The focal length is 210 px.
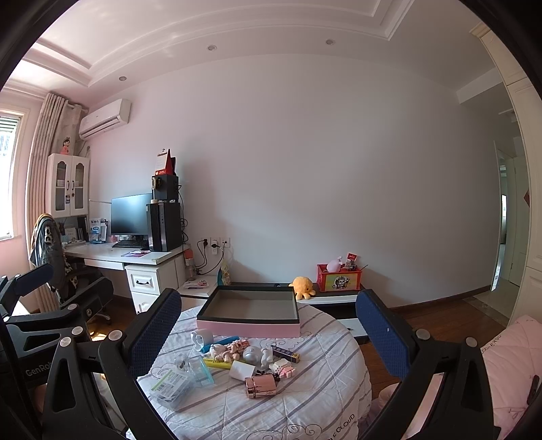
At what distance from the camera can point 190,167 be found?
1642mm

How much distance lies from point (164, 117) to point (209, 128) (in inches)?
20.79

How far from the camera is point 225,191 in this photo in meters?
1.643

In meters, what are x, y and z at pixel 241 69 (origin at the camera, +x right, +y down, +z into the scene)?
(-0.243, -1.521, 1.515)

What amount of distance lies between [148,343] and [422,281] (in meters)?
2.254

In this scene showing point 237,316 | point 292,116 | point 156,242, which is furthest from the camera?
point 292,116

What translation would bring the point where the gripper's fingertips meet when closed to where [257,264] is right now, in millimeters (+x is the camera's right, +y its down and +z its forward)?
(-77, 231, 1557)

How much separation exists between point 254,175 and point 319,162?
0.533 meters

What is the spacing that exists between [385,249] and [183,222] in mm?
1760

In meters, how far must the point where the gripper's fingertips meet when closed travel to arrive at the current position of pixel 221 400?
0.318

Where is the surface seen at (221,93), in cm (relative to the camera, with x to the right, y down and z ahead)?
(-40.9, -125.1, 155.6)

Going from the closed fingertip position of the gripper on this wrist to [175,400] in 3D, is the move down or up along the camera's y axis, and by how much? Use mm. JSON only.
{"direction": "down", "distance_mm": 261}

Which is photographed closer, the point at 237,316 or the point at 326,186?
the point at 237,316

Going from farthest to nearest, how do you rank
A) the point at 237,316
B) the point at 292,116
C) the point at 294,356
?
1. the point at 292,116
2. the point at 237,316
3. the point at 294,356

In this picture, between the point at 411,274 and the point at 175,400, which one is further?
the point at 411,274

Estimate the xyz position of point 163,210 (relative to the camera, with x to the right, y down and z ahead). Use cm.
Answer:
(-73.8, -15.1, 135.2)

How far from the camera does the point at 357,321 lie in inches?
50.67

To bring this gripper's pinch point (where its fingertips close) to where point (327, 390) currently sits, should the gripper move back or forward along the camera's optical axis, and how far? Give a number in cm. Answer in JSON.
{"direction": "forward", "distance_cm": 16.9}

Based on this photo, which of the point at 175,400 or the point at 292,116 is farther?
the point at 292,116

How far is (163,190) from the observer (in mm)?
1397

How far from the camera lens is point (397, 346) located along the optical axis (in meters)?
0.066

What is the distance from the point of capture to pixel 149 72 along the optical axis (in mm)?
1449

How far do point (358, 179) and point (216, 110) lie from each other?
1353 millimetres

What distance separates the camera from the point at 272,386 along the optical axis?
0.297 meters

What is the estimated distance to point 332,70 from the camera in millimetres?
1457

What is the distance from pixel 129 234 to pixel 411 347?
1.982 m

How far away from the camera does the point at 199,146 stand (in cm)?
162.0
